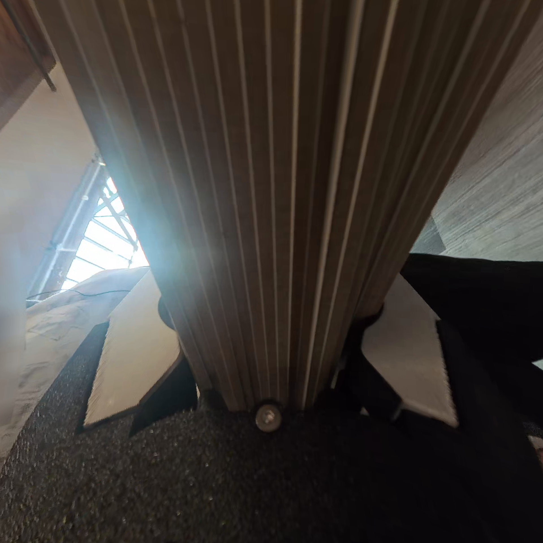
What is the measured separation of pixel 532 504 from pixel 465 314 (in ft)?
0.643

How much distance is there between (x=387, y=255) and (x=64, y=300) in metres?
0.455

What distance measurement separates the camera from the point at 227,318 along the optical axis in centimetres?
6.3

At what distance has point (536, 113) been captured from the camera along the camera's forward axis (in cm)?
88.1

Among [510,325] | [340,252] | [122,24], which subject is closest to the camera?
[122,24]

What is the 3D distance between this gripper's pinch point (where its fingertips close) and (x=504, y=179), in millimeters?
1320

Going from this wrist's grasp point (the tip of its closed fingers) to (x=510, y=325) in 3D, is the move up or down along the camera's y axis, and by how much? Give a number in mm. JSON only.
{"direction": "down", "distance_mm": 60}

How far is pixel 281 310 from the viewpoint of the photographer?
0.062 m

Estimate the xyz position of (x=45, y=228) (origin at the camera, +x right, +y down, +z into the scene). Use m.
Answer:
(-1.831, -0.347, 1.847)

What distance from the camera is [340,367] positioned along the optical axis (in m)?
0.088

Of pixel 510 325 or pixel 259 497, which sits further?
pixel 510 325

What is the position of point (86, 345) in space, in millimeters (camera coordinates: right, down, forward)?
(-59, 24, 73)

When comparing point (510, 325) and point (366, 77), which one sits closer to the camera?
point (366, 77)

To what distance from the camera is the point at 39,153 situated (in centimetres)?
199.7

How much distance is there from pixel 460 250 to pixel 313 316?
1394 mm

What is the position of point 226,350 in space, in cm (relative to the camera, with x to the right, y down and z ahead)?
(-1.4, 2.4, 7.0)

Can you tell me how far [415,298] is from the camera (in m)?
0.093

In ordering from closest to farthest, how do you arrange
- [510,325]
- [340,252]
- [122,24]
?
[122,24] < [340,252] < [510,325]

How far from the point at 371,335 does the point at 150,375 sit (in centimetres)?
6.9

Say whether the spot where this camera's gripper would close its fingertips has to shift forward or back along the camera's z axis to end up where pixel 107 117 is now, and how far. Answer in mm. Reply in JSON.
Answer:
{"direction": "back", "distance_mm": 115}

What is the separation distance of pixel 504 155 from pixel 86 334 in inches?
59.21

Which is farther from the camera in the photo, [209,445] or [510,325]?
[510,325]

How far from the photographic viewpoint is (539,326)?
0.629 ft

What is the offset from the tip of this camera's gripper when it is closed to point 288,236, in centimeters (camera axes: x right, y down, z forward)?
(0.4, 0.7, -10.2)

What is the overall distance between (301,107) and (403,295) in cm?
8.5

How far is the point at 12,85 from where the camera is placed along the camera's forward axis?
232.1 centimetres

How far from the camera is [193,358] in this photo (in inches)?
2.78
